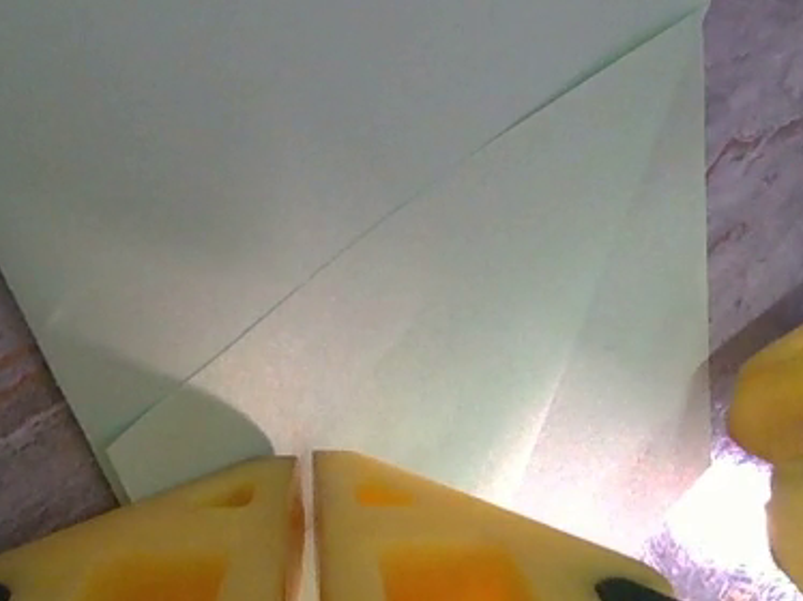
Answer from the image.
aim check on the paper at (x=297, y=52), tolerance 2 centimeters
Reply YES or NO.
NO
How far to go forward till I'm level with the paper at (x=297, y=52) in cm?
around 0.7 centimeters
